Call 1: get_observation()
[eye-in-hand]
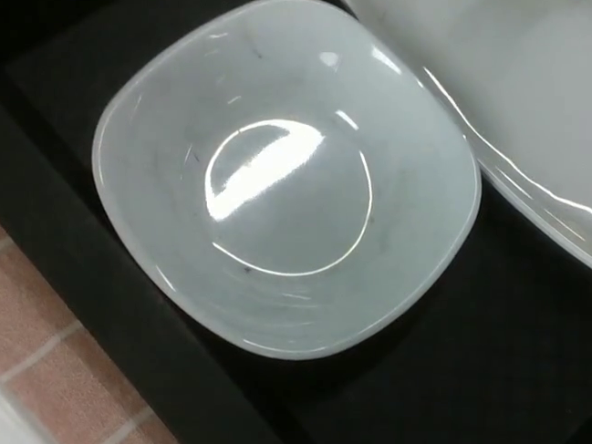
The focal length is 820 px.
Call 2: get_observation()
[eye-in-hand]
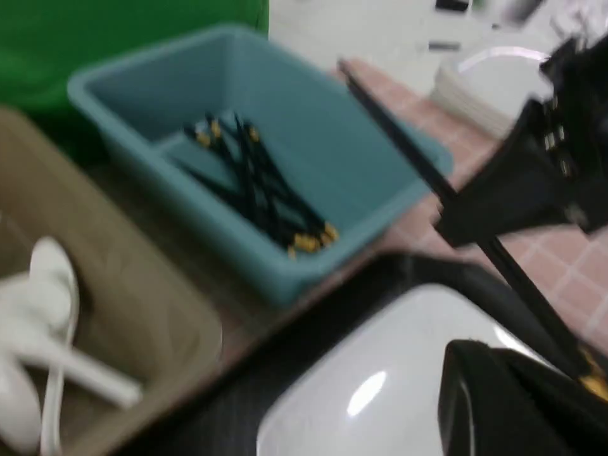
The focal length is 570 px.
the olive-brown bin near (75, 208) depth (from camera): 40.7 cm
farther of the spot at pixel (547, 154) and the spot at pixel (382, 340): The spot at pixel (382, 340)
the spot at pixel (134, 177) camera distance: 52.1 cm
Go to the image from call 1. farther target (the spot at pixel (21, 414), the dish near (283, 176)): The dish near (283, 176)
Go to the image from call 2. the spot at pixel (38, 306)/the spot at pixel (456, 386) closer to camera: The spot at pixel (456, 386)
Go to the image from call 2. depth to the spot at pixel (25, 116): 48.6 cm
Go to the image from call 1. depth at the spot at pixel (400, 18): 35.3 cm
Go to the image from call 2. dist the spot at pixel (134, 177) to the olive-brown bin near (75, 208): 11.9 cm
